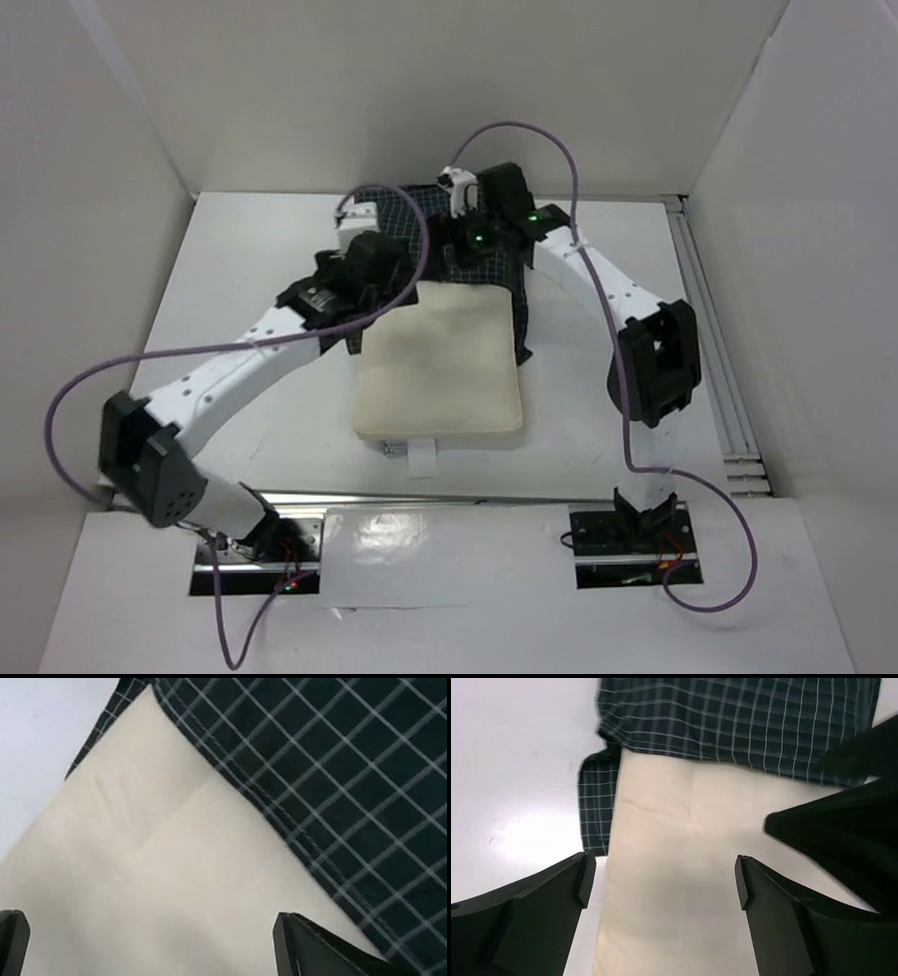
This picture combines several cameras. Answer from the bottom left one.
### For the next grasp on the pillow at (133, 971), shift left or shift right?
I'd say left.

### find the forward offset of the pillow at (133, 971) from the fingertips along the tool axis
6.1cm along the approach axis.

